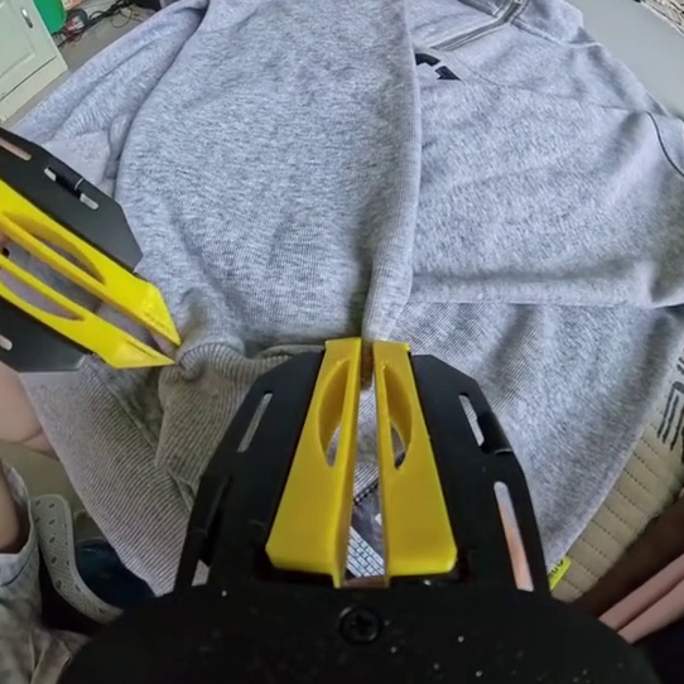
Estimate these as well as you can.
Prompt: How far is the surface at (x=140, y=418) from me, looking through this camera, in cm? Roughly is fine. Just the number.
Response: 19

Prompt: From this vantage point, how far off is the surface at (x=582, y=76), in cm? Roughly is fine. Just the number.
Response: 31

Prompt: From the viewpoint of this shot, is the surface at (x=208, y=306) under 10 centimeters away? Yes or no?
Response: no

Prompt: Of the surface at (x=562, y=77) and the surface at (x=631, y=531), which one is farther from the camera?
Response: surface at (x=562, y=77)

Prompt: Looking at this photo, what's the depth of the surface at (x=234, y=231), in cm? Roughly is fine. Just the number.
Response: 21

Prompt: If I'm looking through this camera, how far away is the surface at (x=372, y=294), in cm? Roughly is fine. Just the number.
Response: 19

